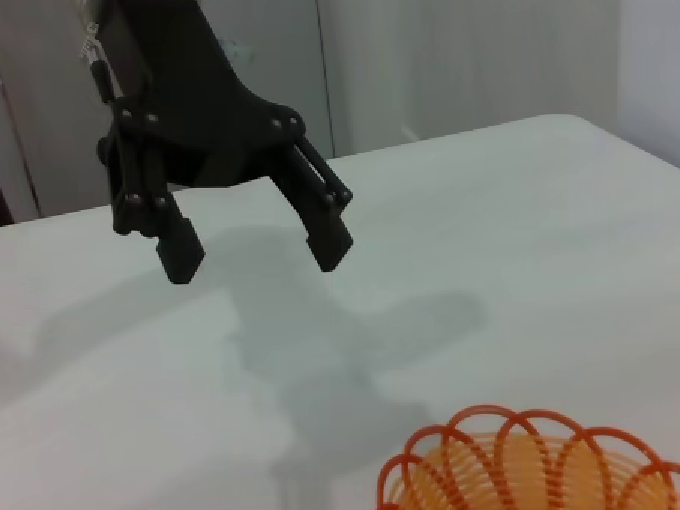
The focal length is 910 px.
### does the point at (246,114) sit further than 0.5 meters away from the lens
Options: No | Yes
No

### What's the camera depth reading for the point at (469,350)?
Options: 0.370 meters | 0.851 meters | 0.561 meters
0.561 meters

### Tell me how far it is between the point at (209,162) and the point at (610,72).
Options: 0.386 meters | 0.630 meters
0.630 meters

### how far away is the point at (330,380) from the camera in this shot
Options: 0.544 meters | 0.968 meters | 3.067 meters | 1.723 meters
0.544 meters

